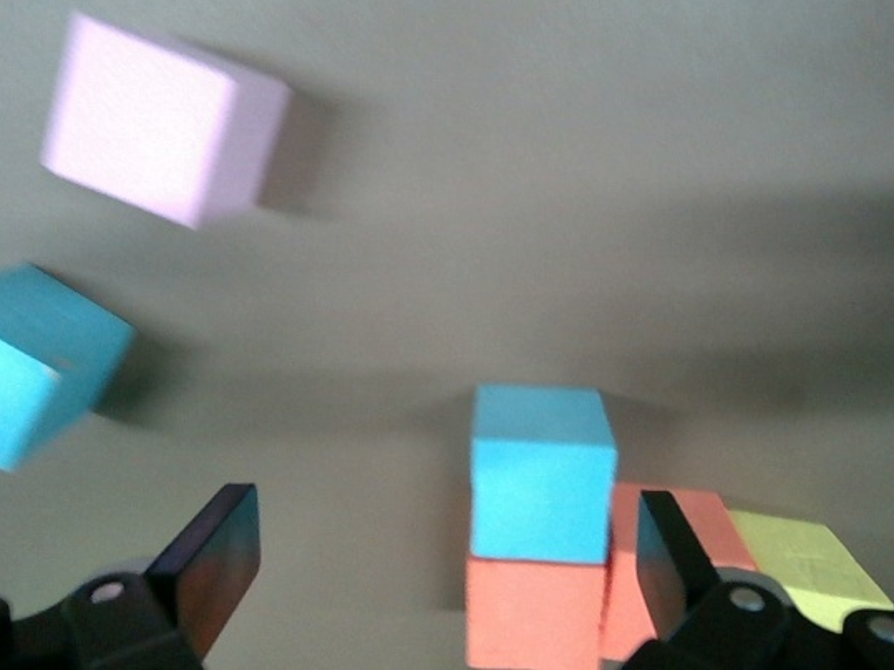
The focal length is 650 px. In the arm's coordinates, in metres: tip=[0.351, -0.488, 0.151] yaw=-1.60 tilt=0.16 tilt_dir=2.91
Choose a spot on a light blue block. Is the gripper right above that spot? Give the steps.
Light blue block: at (544, 446)
Where the gripper would land: (479, 326)
Error right in the image ≈ 0.030 m
Error up in the image ≈ -0.035 m
Image right, in the arm's axes = (cos(yaw), sin(yaw)) = (cos(-1.60), sin(-1.60)) = (-0.029, -1.000)
Image up, in the arm's axes = (-sin(yaw), cos(yaw)) = (1.000, -0.029)
Move = error right × image right + error up × image up = 0.030 × (-0.029, -1.000) + (-0.035) × (1.000, -0.029) = (-0.036, -0.029) m
New position = tip + move = (0.351, -0.488) + (-0.036, -0.029) = (0.315, -0.517) m
Length of the move = √((-0.036)² + (-0.029)²) = 0.046 m
Lined up (within 0.02 m)? 0.046 ≥ 0.02, so no
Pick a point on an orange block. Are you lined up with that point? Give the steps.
Orange block: at (534, 612)
Where the gripper would land: (479, 326)
Error right in the image ≈ 0.026 m
Error up in the image ≈ -0.120 m
Image right, in the arm's axes = (cos(yaw), sin(yaw)) = (cos(-1.60), sin(-1.60)) = (-0.029, -1.000)
Image up, in the arm's axes = (-sin(yaw), cos(yaw)) = (1.000, -0.029)
Move = error right × image right + error up × image up = 0.026 × (-0.029, -1.000) + (-0.120) × (1.000, -0.029) = (-0.121, -0.023) m
New position = tip + move = (0.351, -0.488) + (-0.121, -0.023) = (0.230, -0.511) m
Length of the move = √((-0.121)² + (-0.023)²) = 0.123 m
Lined up (within 0.02 m)? 0.123 ≥ 0.02, so no
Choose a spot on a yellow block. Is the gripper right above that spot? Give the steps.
Yellow block: at (803, 554)
Where the gripper would land: (479, 326)
Error right in the image ≈ 0.157 m
Error up in the image ≈ -0.107 m
Image right, in the arm's axes = (cos(yaw), sin(yaw)) = (cos(-1.60), sin(-1.60)) = (-0.029, -1.000)
Image up, in the arm's axes = (-sin(yaw), cos(yaw)) = (1.000, -0.029)
Move = error right × image right + error up × image up = 0.157 × (-0.029, -1.000) + (-0.107) × (1.000, -0.029) = (-0.112, -0.154) m
New position = tip + move = (0.351, -0.488) + (-0.112, -0.154) = (0.239, -0.642) m
Length of the move = √((-0.112)² + (-0.154)²) = 0.190 m
Lined up (within 0.02 m)? 0.190 ≥ 0.02, so no
